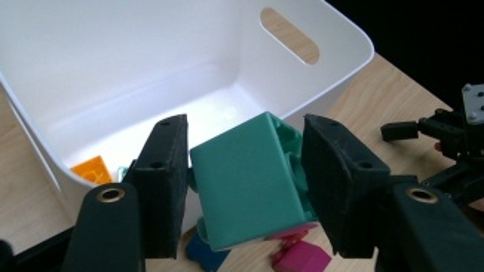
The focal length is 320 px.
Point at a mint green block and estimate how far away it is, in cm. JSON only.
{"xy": [250, 177], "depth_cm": 9.6}
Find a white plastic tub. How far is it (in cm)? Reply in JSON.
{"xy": [129, 42], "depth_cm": 31.4}
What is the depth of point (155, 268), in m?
0.260
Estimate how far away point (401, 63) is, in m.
0.897
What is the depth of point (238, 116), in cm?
37.7
